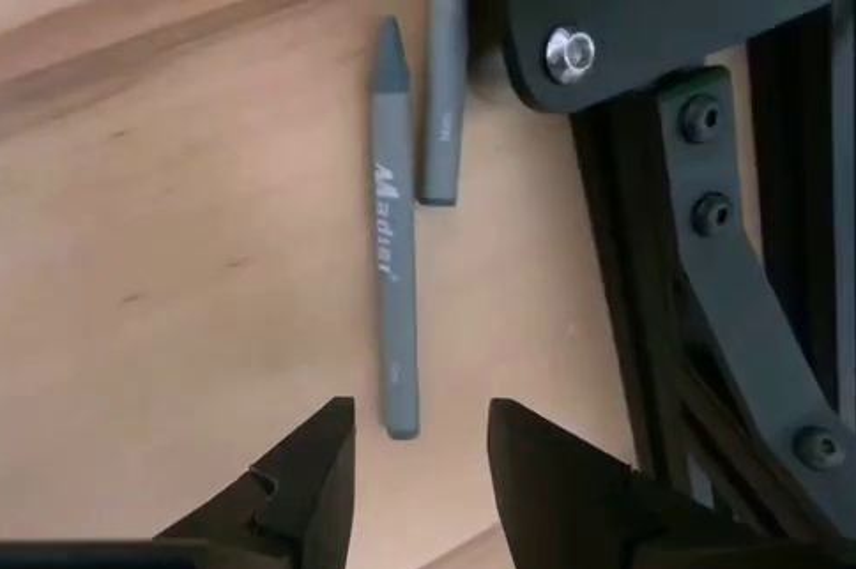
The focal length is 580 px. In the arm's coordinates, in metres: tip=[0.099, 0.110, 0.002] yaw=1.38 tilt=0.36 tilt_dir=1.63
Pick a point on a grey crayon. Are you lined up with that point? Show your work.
Grey crayon: at (395, 250)
Spot straight below the gripper: (400, 391)
Error right in the picture ≈ -0.002 m
Error up in the picture ≈ 0.030 m
Picture right, in the arm's axes = (cos(yaw), sin(yaw)) = (cos(1.38), sin(1.38)) = (0.190, 0.982)
Picture up, in the arm's axes = (-sin(yaw), cos(yaw)) = (-0.982, 0.190)
Move = error right × picture right + error up × picture up = -0.002 × (0.190, 0.982) + 0.030 × (-0.982, 0.190) = (-0.030, 0.004) m
Target = tip + move = (0.099, 0.110) + (-0.030, 0.004) = (0.069, 0.114) m
Length of the move = √((-0.030)² + 0.004²) = 0.030 m
Lined up (within 0.02 m)? 0.030 ≥ 0.02, so no
